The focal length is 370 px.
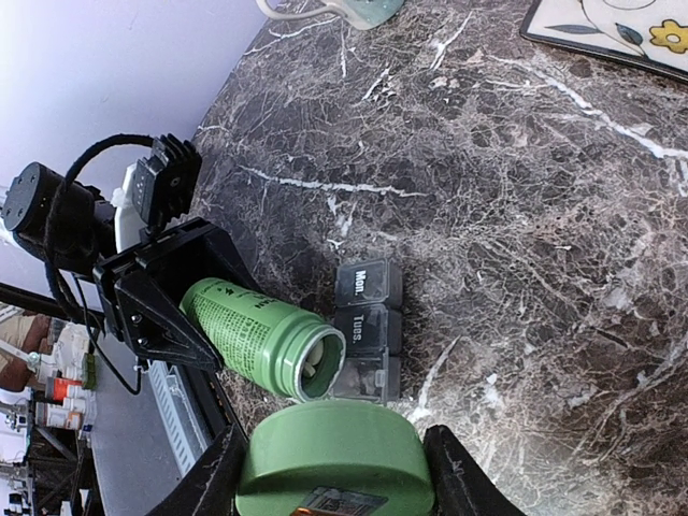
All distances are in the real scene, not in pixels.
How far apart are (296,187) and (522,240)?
0.218 m

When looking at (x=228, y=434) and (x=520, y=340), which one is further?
(x=520, y=340)

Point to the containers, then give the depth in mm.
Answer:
(366,328), 211 mm

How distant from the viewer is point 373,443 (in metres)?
0.074

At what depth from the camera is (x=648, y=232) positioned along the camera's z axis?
5.27 inches

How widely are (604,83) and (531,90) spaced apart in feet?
0.164

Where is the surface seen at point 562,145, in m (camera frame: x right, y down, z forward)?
(0.132, -0.065, 0.177)

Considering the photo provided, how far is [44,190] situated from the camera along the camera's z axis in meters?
0.201

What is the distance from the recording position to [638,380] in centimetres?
12.1

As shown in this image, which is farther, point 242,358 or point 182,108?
point 182,108

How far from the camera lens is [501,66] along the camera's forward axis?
0.219m

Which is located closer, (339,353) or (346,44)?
(339,353)

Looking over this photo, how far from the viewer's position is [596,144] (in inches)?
6.40

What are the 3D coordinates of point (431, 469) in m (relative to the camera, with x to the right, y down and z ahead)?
(0.026, 0.055, 0.084)

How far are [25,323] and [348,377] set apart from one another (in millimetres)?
1582

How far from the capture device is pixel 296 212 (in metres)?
0.329

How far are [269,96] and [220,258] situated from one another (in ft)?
0.967

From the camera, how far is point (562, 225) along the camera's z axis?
0.552ft
